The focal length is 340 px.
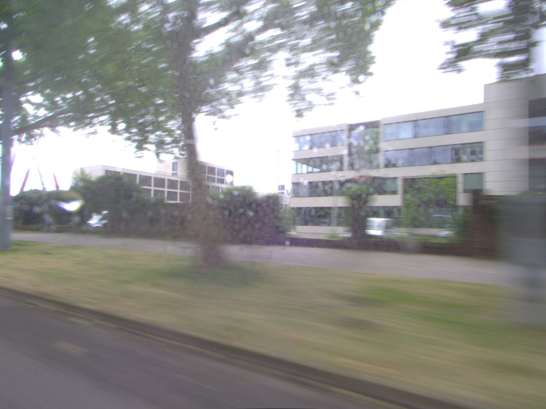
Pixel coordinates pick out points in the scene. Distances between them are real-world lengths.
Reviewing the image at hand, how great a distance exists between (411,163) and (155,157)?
135 feet

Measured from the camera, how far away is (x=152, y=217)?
22.5 meters

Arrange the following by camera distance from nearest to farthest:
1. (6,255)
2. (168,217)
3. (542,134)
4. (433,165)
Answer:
(542,134) < (6,255) < (168,217) < (433,165)

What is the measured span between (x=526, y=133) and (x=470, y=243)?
9.10 meters

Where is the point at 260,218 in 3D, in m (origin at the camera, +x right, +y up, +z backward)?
(-0.65, -0.75, -18.00)

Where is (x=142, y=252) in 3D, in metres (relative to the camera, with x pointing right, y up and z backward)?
(-5.11, -1.82, -13.14)

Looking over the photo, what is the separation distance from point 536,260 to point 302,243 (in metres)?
12.1

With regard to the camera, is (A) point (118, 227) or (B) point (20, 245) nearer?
(B) point (20, 245)

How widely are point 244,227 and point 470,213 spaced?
10873 mm

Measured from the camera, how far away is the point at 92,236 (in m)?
23.2

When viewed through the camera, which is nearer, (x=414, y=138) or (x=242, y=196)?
(x=242, y=196)

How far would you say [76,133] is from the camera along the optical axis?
2508cm

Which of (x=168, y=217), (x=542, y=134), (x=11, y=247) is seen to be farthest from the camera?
(x=168, y=217)

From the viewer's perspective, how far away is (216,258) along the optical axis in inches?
305

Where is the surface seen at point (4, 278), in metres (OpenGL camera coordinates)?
(-5.78, -1.53, -7.25)

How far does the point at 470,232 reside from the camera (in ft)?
41.7

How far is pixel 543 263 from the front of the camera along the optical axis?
4582 mm

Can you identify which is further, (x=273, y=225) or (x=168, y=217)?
(x=168, y=217)

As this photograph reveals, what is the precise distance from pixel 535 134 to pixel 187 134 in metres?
6.68

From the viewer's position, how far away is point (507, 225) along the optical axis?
1218 centimetres

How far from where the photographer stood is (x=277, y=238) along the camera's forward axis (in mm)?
17195

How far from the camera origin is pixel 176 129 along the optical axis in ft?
26.4

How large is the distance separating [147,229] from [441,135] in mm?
39181
